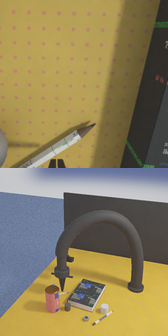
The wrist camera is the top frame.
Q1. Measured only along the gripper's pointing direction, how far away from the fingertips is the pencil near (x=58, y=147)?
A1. 0.5 inches

